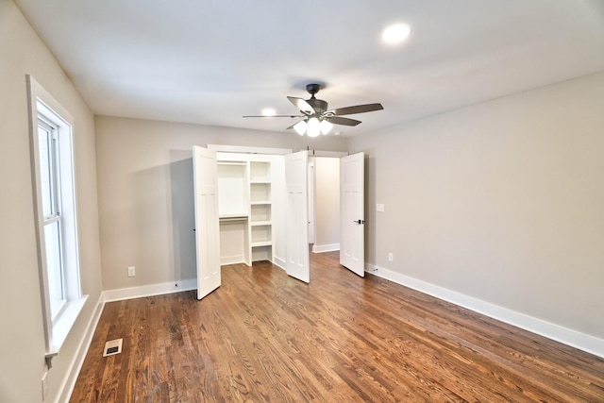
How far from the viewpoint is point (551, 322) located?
289cm

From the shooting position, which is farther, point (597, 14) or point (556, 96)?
point (556, 96)

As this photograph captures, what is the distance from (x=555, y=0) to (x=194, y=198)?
3.86 m

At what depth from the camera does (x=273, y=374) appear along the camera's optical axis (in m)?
2.37

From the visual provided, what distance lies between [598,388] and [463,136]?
268cm

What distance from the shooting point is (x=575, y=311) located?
272 cm

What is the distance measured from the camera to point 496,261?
3318 millimetres

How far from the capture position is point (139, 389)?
2205 millimetres

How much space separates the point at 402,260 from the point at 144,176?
4087 millimetres

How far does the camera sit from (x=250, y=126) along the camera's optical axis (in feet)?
15.2

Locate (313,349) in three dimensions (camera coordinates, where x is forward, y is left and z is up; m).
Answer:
(2.72, -0.11, -1.41)

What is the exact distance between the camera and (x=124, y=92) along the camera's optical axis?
116 inches

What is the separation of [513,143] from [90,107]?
4.92 m

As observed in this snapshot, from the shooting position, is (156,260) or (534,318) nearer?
(534,318)

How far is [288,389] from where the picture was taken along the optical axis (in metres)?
2.18

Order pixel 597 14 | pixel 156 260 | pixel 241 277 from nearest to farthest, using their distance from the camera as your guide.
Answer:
pixel 597 14
pixel 156 260
pixel 241 277

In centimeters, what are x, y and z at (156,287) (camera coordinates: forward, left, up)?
(420, 214, -126)

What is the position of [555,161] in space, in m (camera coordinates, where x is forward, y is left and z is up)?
(2.84, -2.52, 0.39)

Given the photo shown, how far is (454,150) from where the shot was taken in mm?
3734

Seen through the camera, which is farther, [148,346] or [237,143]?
[237,143]

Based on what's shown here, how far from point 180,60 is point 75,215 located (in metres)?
1.68

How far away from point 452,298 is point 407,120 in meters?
2.59

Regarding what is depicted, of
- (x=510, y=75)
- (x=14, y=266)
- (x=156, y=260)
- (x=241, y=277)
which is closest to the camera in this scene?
(x=14, y=266)
